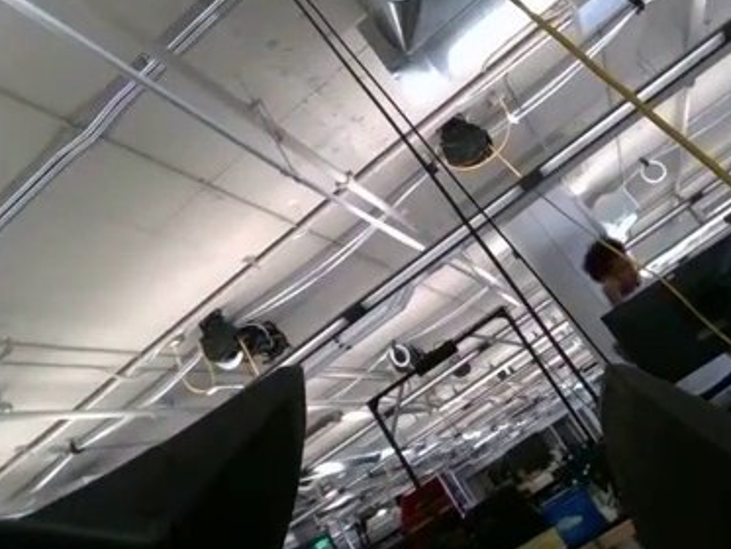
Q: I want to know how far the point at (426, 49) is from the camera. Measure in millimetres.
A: 2580
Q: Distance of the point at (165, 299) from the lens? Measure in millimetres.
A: 3382
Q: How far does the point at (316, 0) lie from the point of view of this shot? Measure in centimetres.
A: 233.9
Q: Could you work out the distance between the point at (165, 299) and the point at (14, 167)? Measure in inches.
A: 48.6
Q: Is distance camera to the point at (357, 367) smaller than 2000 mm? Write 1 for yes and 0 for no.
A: 0
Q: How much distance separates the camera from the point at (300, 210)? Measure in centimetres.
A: 333.3
